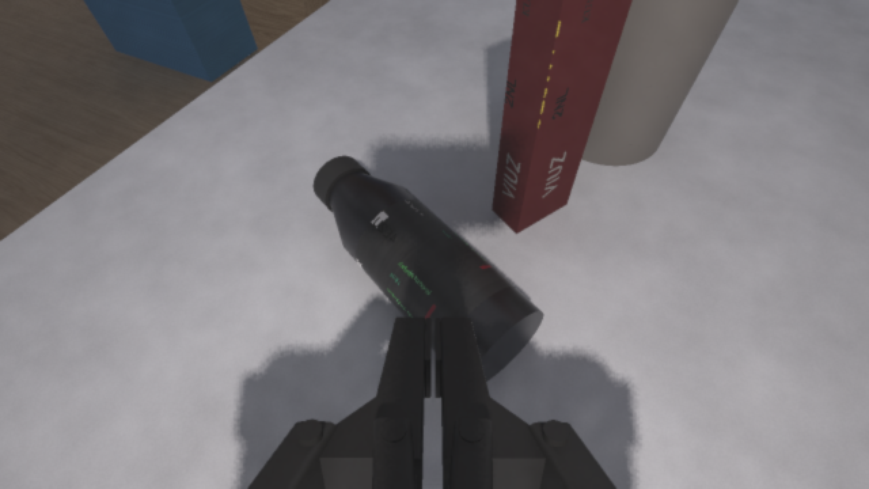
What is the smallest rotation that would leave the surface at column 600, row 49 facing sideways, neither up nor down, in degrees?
0°
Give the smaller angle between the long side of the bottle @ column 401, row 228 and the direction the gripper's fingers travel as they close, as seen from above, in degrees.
51°
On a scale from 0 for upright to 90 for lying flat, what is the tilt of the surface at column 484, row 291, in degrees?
82°
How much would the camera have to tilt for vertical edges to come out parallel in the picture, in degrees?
53°
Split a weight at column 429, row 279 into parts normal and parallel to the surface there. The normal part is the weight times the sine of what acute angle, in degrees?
65°
